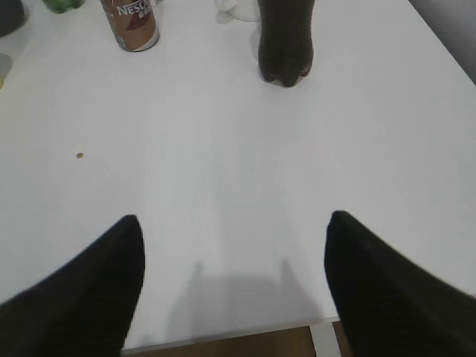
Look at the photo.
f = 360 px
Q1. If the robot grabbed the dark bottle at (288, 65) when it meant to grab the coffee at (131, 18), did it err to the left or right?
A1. right

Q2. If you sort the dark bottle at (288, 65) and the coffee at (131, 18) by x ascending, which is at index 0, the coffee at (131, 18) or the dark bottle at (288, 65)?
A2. the coffee

